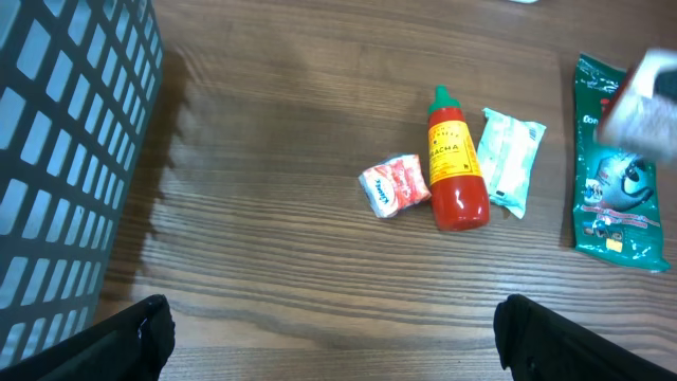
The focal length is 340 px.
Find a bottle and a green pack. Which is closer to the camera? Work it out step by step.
Bottle: at (457, 181), depth ~ 36.4 cm
Green pack: at (617, 216), depth ~ 44.3 cm
Comparison: 36.4 < 44.3
Closer to the camera: bottle
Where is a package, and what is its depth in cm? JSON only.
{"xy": [511, 137], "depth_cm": 41.6}
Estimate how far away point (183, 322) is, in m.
0.333
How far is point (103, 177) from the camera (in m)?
0.261
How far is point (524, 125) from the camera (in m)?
0.429
